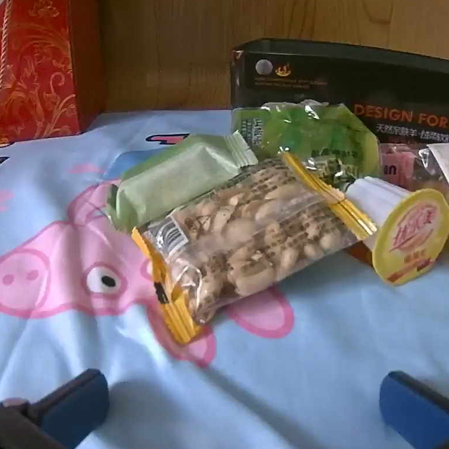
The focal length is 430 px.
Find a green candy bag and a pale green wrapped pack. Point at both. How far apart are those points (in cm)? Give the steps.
Green candy bag: pixel (297, 132), depth: about 24.7 cm
Pale green wrapped pack: pixel (180, 173), depth: about 21.3 cm
Difference in the image plane: about 7.1 cm
Depth difference = 24.7 - 21.3 = 3.4 cm
Distance = sqrt(difference in the image plane^2 + depth difference^2) = sqrt(7.1^2 + 3.4^2) = 7.9 cm
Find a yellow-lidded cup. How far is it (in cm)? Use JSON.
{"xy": [410, 237], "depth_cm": 18.2}
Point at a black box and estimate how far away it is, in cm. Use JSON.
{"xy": [385, 91], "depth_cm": 24.2}
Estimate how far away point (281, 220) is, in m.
0.183
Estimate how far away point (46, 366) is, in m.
0.152
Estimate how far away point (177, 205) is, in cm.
21.3
